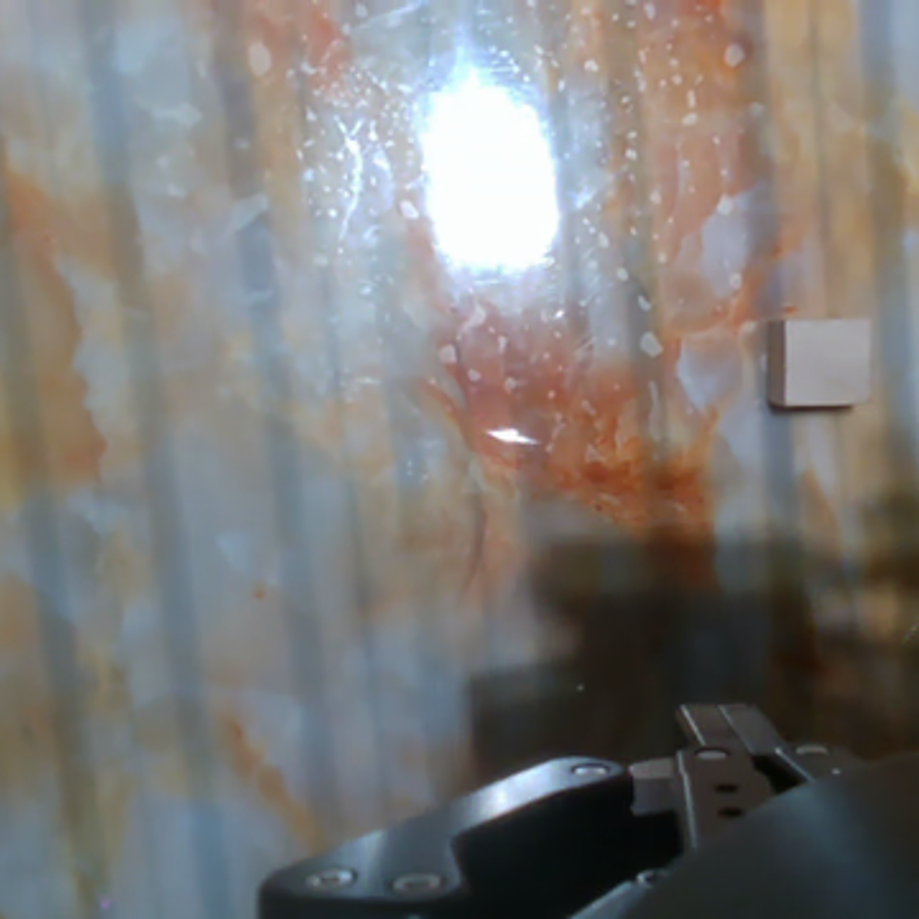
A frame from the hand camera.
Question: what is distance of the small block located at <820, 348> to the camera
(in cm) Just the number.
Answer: 39.4

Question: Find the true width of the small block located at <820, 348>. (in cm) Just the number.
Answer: 3.4

